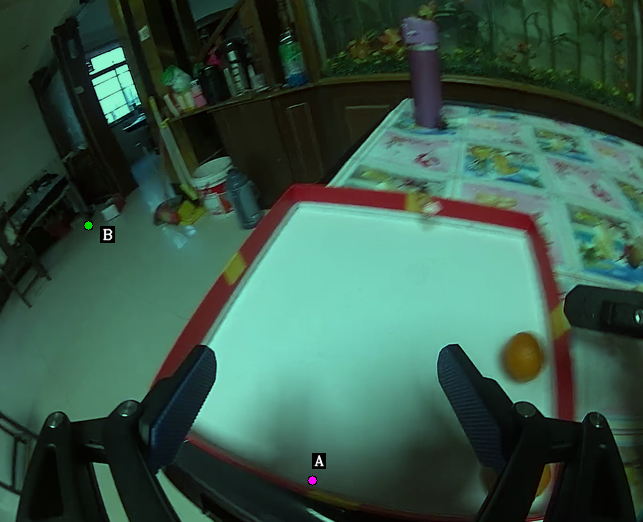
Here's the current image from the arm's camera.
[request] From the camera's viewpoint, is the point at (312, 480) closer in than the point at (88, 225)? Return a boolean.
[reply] True
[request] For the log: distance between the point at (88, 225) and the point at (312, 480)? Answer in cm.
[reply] That's roughly 367.4 centimeters.
